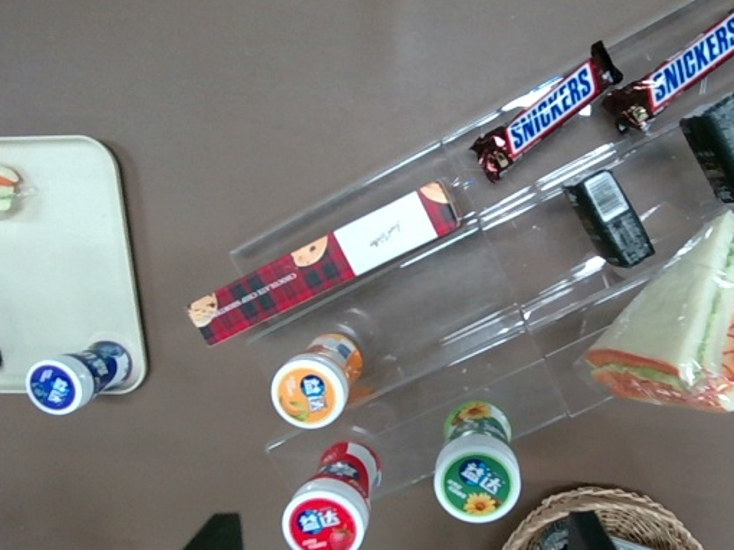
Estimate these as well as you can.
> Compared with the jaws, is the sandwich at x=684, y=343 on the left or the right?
right
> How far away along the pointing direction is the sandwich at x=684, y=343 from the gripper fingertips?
6.2 in
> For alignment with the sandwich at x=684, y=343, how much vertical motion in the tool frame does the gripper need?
up by 0.9 in
